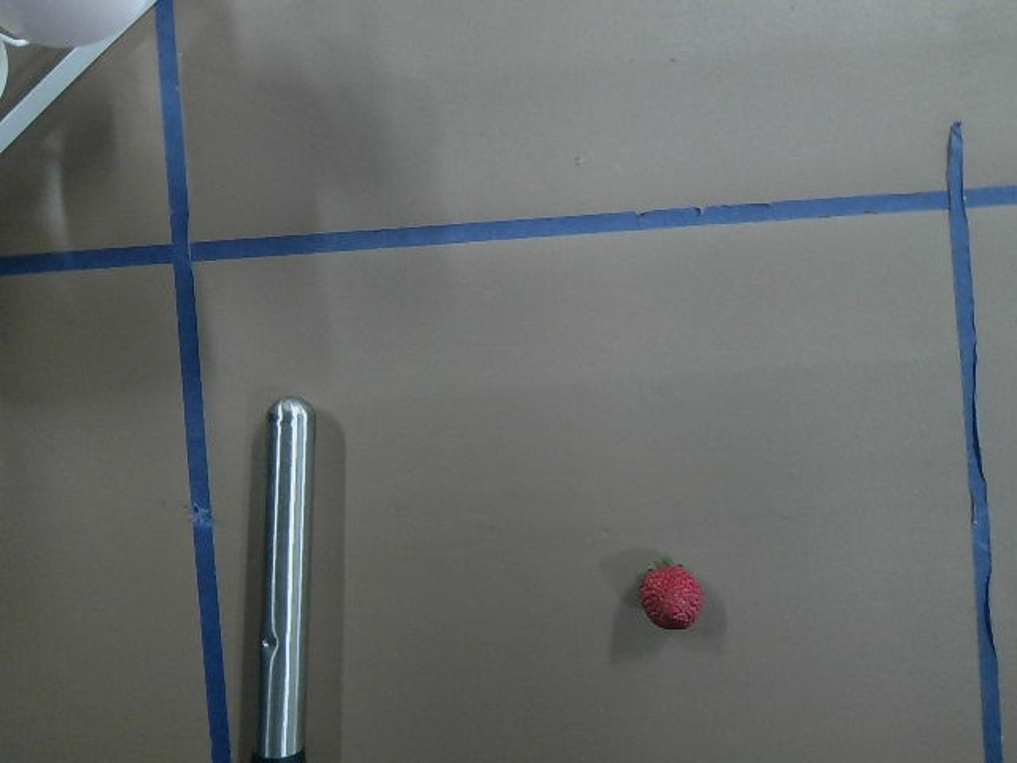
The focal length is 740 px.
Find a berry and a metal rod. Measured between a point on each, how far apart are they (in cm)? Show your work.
Berry: at (669, 588), depth: about 35.7 cm
Metal rod: at (291, 417), depth: about 35.9 cm
Offset across the image: about 20.1 cm
Depth offset = 35.9 - 35.7 = 0.2 cm
Distance = sqrt(offset across the image^2 + depth offset^2) = sqrt(20.1^2 + 0.2^2) = 20.1 cm
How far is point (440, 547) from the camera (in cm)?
37.7
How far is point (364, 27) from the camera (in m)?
0.376
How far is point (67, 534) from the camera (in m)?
0.375
